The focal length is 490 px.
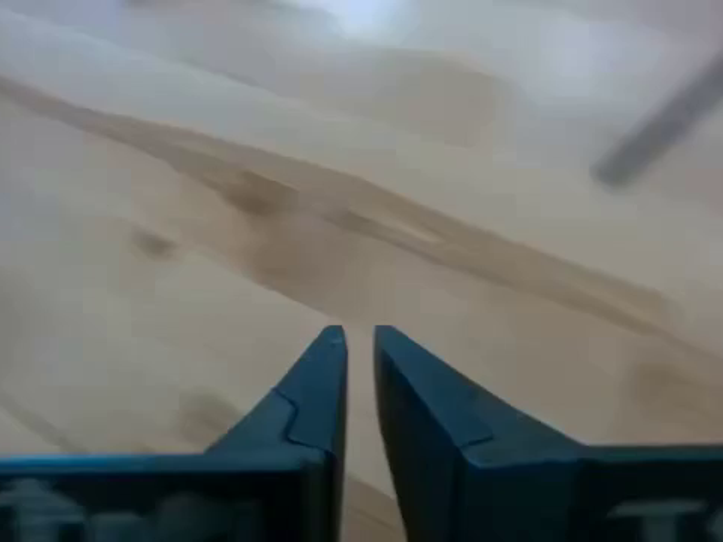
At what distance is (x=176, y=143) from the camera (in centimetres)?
22.9

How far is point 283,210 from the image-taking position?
20.7 centimetres

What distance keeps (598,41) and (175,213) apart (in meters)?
0.204

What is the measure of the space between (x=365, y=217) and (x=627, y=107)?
11.8 cm

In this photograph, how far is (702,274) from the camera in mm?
178

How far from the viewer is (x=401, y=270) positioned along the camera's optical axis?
190 mm

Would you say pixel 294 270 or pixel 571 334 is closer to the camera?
pixel 571 334

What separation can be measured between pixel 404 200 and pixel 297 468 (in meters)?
0.174

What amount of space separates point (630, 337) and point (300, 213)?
0.130 metres

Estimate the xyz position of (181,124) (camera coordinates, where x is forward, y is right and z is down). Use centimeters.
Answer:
(23.5, -8.9, -7.2)

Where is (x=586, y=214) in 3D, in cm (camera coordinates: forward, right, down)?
(19.2, 8.5, -2.1)

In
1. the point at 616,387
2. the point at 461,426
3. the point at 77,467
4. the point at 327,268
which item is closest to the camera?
the point at 77,467

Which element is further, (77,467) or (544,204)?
(544,204)

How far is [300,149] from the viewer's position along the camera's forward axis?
0.721ft

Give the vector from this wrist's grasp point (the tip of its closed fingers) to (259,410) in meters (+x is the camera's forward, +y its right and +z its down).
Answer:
(-0.042, -0.016, 0.002)

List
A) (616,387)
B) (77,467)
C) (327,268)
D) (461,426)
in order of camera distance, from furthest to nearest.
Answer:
1. (327,268)
2. (616,387)
3. (461,426)
4. (77,467)

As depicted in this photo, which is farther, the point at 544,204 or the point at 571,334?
the point at 544,204

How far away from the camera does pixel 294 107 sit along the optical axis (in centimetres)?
23.0

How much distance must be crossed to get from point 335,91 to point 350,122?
0.071ft

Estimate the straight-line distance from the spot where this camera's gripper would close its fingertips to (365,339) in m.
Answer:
0.071

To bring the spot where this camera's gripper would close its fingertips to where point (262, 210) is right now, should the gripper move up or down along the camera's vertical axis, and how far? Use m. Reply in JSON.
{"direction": "up", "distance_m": 0.044}

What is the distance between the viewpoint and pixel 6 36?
0.917 feet

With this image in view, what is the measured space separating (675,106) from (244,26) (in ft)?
0.678

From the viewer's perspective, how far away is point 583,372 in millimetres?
169

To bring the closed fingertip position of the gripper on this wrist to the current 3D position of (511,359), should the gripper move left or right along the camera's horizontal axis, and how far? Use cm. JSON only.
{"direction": "right", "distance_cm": 4.9}

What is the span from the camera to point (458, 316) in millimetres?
181

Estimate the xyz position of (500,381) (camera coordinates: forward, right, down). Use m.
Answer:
(0.170, 0.046, 0.037)
